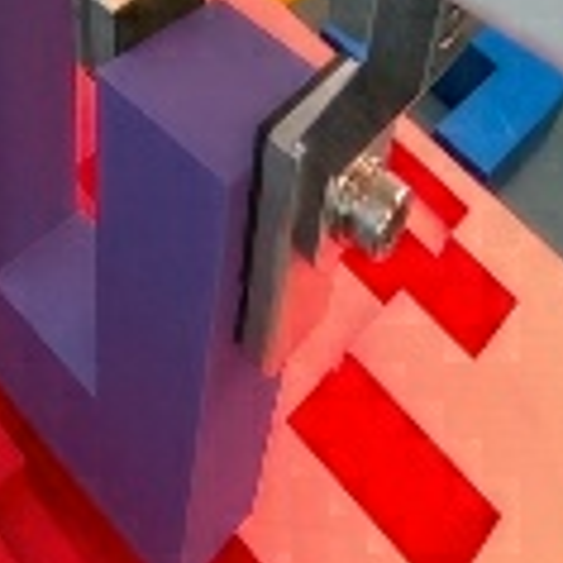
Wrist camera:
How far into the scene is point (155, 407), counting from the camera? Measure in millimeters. 152mm
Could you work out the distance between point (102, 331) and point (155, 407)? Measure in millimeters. 17mm
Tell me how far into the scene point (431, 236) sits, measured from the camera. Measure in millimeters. 312mm
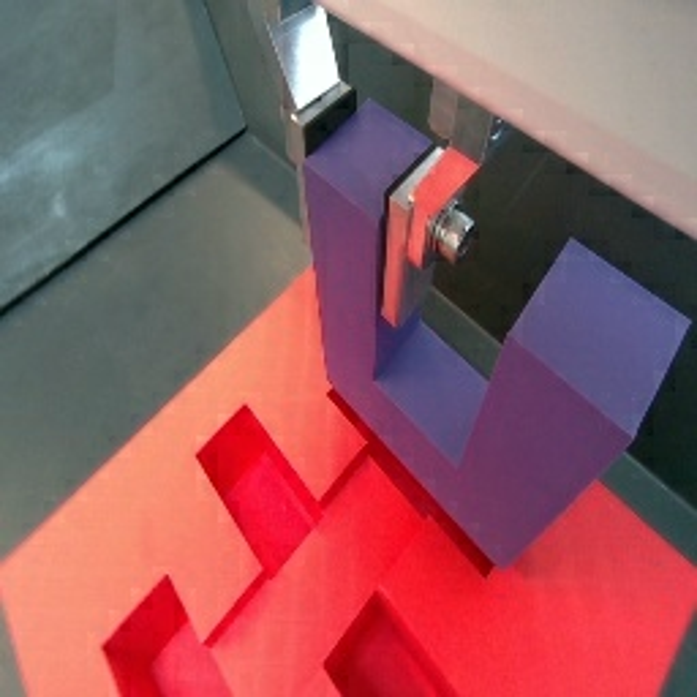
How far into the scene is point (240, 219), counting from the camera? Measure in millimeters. 389mm
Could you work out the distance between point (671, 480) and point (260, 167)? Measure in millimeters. 377mm
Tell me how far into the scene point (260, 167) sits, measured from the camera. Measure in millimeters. 422mm
